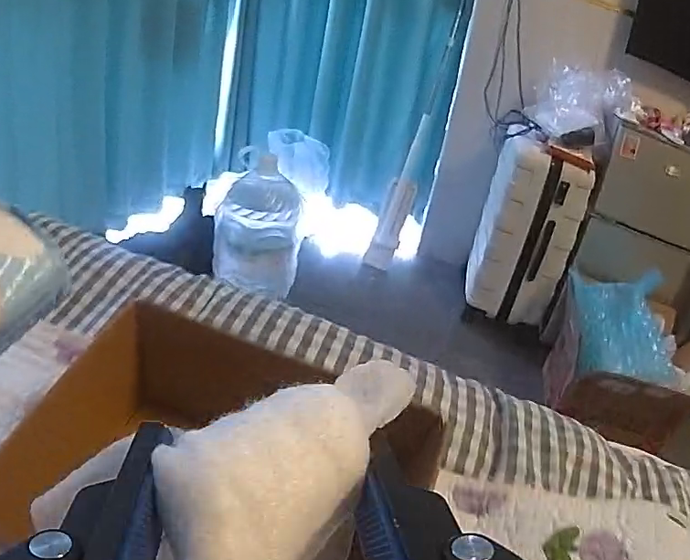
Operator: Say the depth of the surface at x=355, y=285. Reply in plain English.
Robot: Around 2.00 meters.
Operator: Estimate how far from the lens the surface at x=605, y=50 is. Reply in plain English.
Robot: I'd estimate 1.72 meters.
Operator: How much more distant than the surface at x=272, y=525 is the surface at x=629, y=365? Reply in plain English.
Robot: by 1.21 meters
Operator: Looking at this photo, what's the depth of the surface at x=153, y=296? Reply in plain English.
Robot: 0.54 meters or so.
